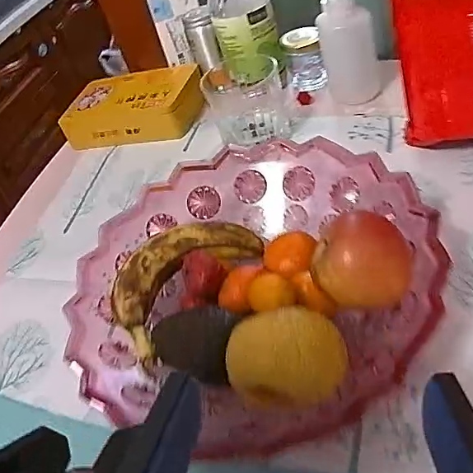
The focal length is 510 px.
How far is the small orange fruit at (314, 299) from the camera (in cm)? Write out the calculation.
Physical span: about 3.9 cm
Opposite edges: (294, 275), (330, 317)
Span in the image = sqrt((330 - 294)^2 + (317 - 275)^2) = 55 px
Distance = focal length * physical span / span in the image = 510 * 3.9 / 55 = 36.2 cm
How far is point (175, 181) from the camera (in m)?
0.43
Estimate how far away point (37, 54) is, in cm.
135.7
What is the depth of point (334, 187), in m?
0.41
